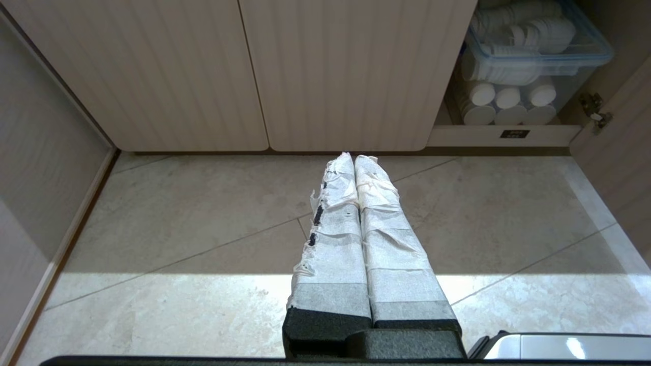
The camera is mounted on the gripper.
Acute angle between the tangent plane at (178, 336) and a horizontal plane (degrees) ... 0°
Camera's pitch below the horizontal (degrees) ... 53°
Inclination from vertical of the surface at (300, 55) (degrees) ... 3°
